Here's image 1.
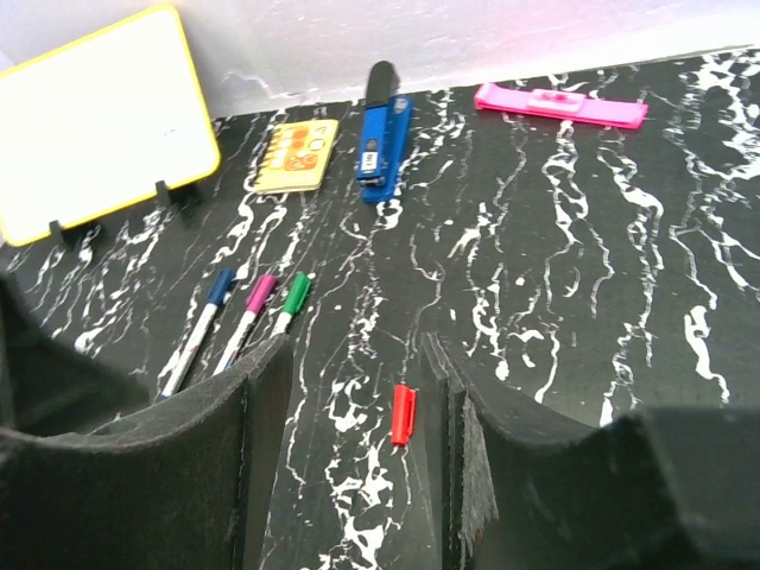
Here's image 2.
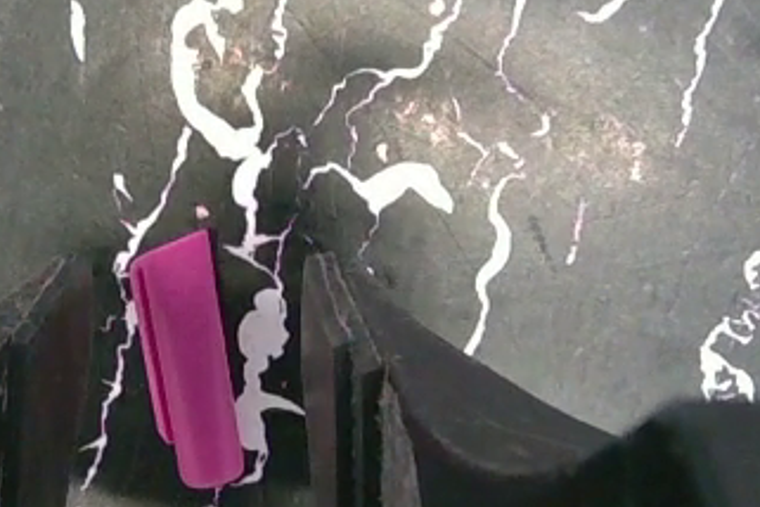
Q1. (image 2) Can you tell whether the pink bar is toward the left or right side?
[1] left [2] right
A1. 1

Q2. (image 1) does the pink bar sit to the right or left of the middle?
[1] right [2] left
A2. 1

